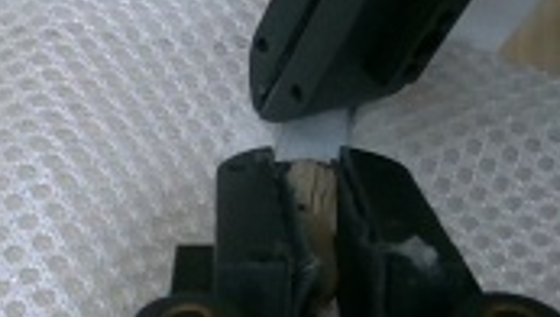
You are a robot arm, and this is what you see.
Measured from the camera, the farther of the point at (30, 98) and the point at (535, 24) is the point at (535, 24).
The point at (195, 202) is at a depth of 12 cm.
The point at (202, 43) has a depth from the camera of 13 cm.
Along the camera's viewing axis, the point at (415, 231) is 8 cm out.
In camera coordinates, the point at (124, 27) has a depth of 13 cm.
From the point at (535, 24) to the point at (202, 43) it is 7 cm.
